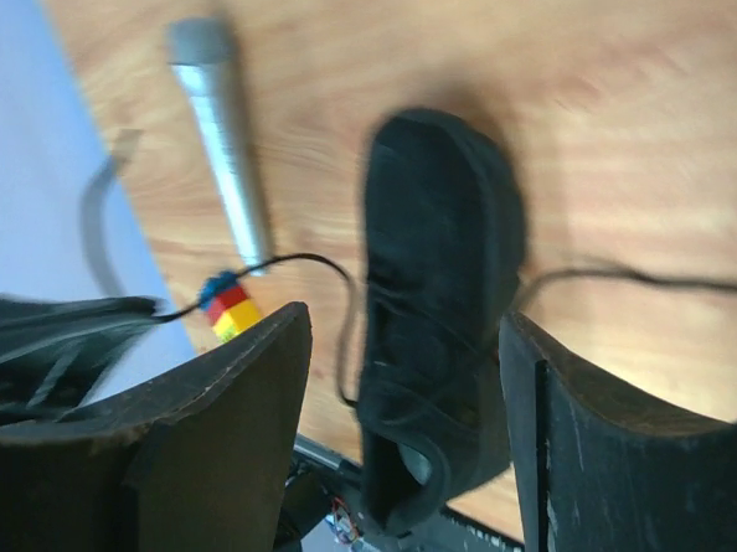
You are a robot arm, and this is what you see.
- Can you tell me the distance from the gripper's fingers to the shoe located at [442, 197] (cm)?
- About 13 centimeters.
